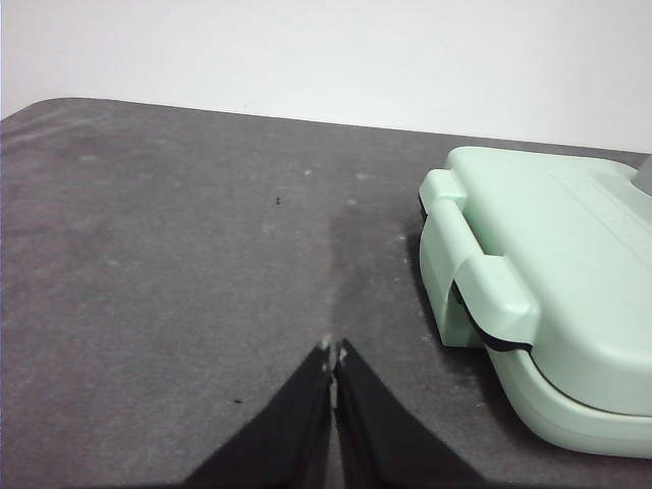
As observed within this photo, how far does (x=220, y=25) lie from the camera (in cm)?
62.9

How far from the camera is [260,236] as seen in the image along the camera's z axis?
0.40 metres

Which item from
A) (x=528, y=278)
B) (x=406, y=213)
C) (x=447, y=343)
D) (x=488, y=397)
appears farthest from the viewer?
(x=406, y=213)

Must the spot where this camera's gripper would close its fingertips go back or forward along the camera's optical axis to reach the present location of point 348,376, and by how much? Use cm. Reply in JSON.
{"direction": "back", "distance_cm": 2.6}

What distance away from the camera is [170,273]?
341 mm

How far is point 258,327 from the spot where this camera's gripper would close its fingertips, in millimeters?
188

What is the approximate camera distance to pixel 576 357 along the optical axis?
19.6 centimetres

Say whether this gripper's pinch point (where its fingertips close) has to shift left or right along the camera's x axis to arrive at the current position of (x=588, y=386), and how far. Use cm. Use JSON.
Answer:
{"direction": "right", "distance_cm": 10.6}

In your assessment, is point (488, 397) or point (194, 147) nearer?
point (488, 397)

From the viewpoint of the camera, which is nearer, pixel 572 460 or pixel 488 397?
pixel 572 460

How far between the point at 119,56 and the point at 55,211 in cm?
34.3

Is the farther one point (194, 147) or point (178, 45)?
point (178, 45)

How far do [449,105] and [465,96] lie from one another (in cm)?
2.5

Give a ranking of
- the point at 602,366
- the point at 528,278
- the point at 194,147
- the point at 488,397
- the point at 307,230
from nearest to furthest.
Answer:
the point at 602,366 < the point at 528,278 < the point at 488,397 < the point at 307,230 < the point at 194,147

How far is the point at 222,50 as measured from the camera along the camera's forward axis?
25.39 inches

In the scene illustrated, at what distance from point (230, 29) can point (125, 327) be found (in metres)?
0.48

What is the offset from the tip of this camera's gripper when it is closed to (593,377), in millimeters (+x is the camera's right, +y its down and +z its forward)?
(107, 25, 70)

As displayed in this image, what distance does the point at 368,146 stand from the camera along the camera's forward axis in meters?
0.62

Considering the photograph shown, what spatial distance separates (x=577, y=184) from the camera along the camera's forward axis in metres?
0.34

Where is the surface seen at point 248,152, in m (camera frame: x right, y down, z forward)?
(-0.104, -0.113, 0.563)

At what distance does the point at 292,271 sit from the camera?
0.36 meters

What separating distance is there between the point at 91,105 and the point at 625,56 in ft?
2.50

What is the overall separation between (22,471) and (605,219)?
34.5 cm

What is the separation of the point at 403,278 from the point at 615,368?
19.0 cm

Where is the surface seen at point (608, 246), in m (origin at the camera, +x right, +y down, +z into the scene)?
(0.156, 0.001, 0.264)

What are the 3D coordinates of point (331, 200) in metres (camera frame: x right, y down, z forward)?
(-0.002, -0.046, 0.473)

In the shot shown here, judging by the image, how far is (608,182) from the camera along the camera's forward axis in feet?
1.16
